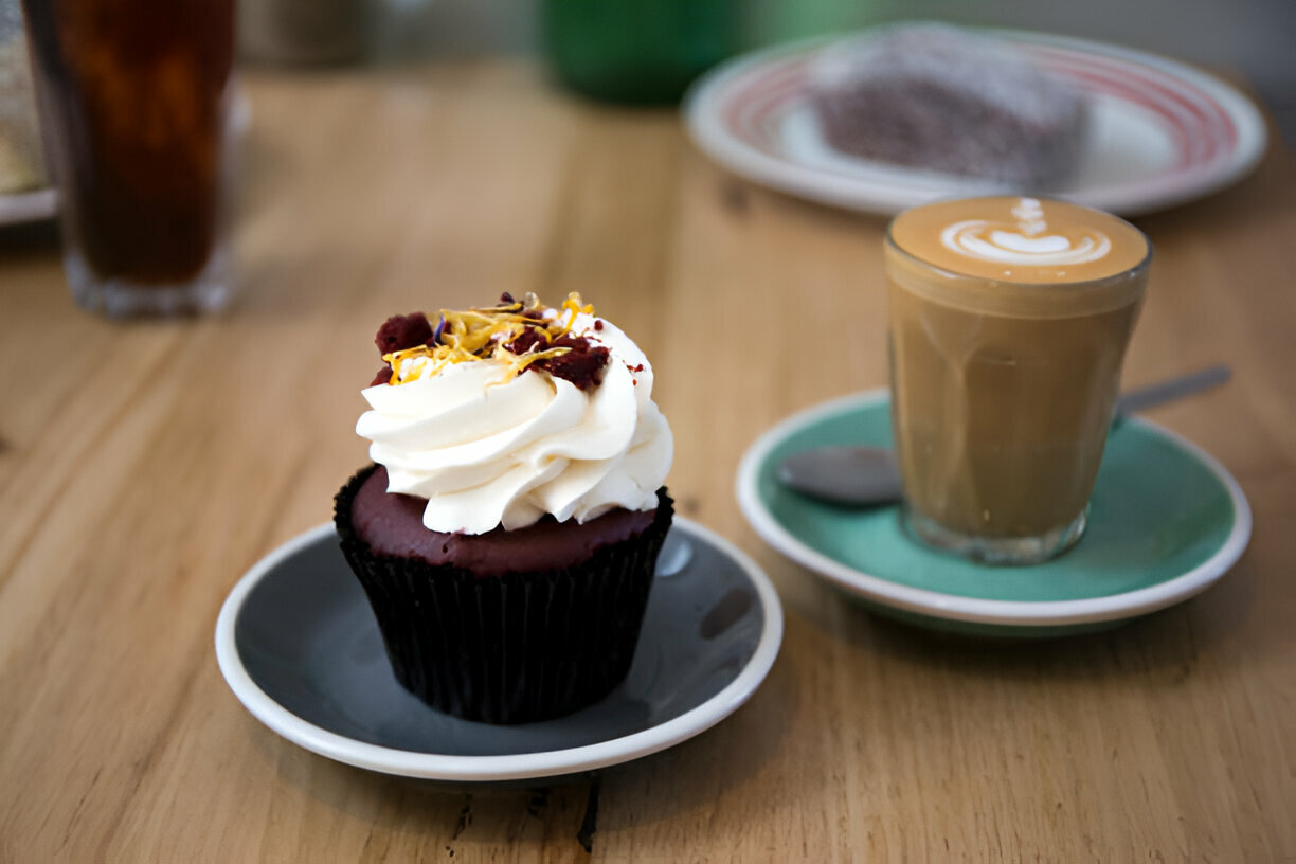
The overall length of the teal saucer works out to 5 inches.
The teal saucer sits 20 inches from the camera.
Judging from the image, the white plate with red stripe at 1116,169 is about 9 inches long.
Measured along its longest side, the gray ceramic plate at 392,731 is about 5 inches.
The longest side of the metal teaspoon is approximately 5 inches.
